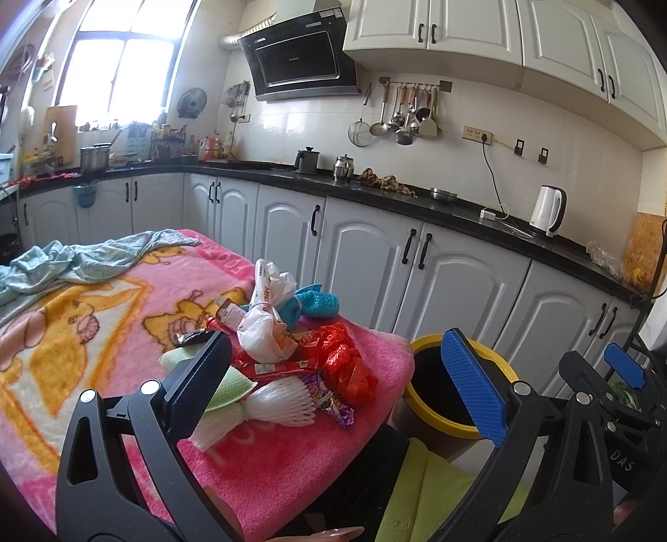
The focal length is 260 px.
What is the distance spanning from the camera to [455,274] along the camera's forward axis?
79.2 cm

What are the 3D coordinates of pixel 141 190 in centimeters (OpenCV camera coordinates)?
(-126.5, -48.9, 128.5)

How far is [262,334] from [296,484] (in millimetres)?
160

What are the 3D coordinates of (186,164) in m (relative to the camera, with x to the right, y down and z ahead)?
(-1.067, -0.732, 1.545)

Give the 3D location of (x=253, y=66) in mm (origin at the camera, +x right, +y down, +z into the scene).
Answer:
(-614, -1516, 1454)

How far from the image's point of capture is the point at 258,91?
1597mm

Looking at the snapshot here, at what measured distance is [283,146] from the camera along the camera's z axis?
67.62 inches

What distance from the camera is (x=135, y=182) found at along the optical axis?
1.229 meters

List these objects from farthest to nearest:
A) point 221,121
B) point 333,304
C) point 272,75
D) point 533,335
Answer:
point 221,121 → point 272,75 → point 533,335 → point 333,304

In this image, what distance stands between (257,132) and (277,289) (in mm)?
1919

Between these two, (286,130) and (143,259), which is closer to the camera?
(143,259)

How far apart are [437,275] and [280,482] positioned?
2.586 feet

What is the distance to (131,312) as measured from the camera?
13.10 inches

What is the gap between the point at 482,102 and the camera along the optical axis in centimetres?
98.5

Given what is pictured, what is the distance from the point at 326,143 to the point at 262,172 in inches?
22.22

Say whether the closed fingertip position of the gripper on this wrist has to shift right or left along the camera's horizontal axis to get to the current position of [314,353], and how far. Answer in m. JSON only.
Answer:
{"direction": "left", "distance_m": 0.023}

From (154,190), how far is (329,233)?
130.6 cm

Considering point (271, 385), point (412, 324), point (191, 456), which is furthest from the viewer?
point (412, 324)

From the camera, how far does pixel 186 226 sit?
165.0 cm

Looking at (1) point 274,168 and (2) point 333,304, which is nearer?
(2) point 333,304

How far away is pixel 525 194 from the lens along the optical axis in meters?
0.999

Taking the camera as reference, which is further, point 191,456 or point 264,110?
point 264,110

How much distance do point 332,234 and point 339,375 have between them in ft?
2.577

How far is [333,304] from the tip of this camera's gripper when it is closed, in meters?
0.301

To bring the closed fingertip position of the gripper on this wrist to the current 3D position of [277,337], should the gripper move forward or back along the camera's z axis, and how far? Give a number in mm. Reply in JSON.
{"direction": "forward", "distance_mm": 140}

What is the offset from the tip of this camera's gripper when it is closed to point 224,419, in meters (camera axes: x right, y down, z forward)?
(-0.104, 0.112, 0.065)

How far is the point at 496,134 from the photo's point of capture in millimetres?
1000
